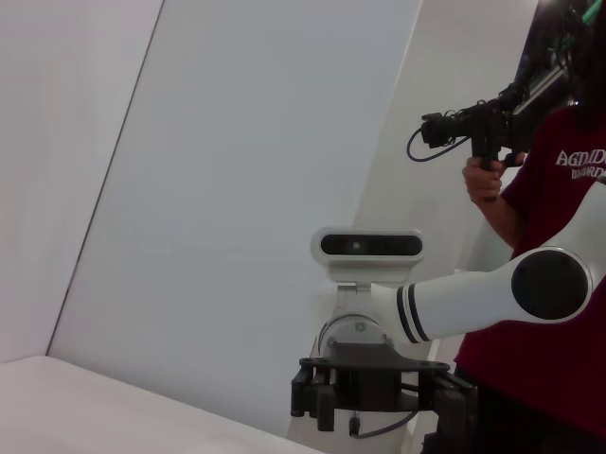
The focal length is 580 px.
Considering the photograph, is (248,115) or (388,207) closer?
(248,115)

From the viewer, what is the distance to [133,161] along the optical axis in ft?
3.005

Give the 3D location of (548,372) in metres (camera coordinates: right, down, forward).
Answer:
(0.450, 0.256, 1.040)

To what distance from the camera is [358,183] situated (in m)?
0.898

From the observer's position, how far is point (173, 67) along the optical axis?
36.17 inches

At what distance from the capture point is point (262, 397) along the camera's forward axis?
88.9 centimetres

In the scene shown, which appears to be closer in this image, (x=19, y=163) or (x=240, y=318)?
(x=19, y=163)

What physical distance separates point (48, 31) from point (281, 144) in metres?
0.365

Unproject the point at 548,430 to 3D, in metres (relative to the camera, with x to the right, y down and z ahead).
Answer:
(0.450, 0.361, 1.041)

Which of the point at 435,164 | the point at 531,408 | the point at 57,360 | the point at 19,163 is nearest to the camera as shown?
the point at 19,163

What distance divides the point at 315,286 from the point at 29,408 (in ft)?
1.386

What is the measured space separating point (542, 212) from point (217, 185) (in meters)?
0.667

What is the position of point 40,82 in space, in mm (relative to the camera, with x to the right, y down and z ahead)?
(-301, -173, 684)

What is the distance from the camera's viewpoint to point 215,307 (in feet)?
2.950

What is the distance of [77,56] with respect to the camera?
74.0 centimetres

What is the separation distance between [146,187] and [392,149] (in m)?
1.203

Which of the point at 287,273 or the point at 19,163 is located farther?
the point at 287,273

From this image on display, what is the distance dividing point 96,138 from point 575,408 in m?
0.897

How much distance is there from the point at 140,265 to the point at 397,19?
0.557 meters

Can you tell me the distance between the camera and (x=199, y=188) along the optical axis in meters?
0.910

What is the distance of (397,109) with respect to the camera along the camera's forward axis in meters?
1.947

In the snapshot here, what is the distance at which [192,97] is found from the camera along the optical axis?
916 mm

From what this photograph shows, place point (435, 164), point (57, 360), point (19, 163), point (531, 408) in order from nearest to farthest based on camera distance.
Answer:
1. point (19, 163)
2. point (57, 360)
3. point (531, 408)
4. point (435, 164)
